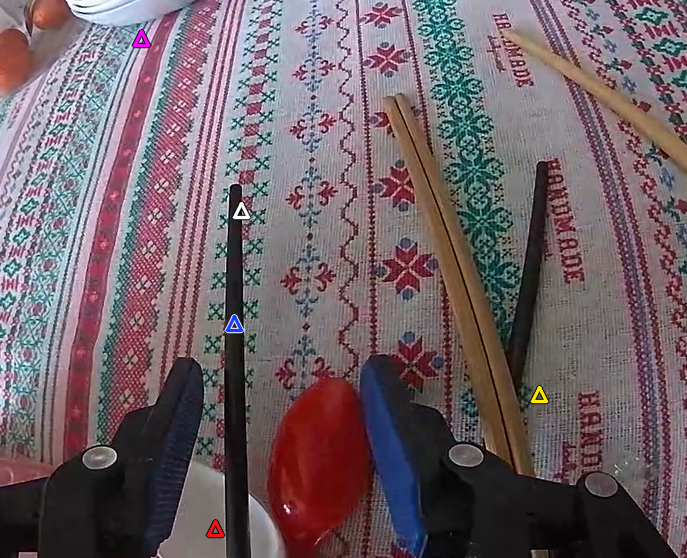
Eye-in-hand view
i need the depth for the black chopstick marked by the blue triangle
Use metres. Around 0.135 m
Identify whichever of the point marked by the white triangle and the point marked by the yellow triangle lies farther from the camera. The point marked by the white triangle
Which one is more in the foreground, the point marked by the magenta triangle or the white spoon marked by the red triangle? The white spoon marked by the red triangle
